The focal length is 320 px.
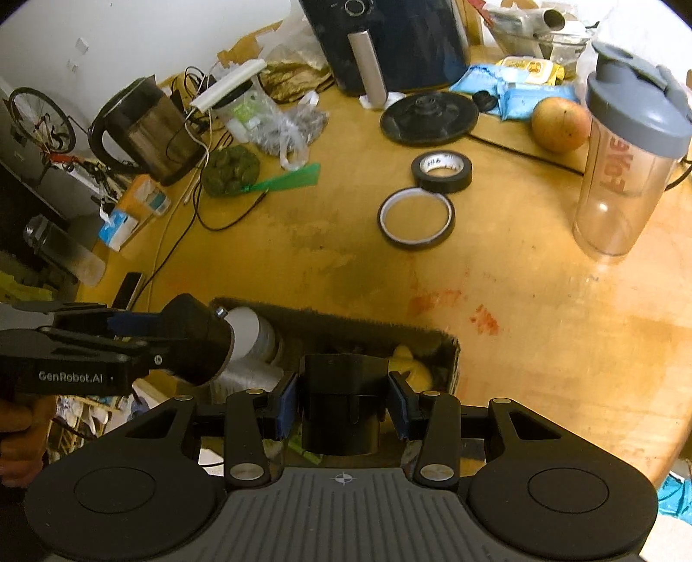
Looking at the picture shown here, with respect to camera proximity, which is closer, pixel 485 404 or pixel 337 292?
pixel 485 404

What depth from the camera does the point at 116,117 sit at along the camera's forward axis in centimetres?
43.3

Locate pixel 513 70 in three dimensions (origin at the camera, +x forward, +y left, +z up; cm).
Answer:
(36.3, -25.4, 36.8)

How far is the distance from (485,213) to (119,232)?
27.88 inches

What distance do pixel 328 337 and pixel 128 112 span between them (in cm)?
62.2

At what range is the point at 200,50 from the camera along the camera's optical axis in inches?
28.92

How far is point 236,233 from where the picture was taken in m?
0.45

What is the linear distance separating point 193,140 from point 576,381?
808 millimetres

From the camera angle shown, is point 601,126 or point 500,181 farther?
point 500,181

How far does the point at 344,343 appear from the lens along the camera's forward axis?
0.28 meters

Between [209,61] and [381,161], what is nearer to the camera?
[381,161]

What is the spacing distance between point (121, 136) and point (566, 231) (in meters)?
0.78

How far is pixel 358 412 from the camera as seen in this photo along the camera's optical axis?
0.12 meters

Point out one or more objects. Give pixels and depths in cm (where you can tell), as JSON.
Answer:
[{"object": "round wooden table", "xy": [519, 311], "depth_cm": 26.7}, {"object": "black disc", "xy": [429, 118], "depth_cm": 39.3}, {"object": "dark felt box", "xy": [368, 333], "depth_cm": 25.1}, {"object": "kettle", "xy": [143, 134], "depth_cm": 51.3}, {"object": "shaker bottle", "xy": [623, 173]}, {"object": "apple", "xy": [561, 123], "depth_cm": 27.6}]

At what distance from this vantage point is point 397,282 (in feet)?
1.05

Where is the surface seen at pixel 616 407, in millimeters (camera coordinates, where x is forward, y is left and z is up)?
(198, -229, -90)

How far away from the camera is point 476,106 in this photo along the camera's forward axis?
384 mm

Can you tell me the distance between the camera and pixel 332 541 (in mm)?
40
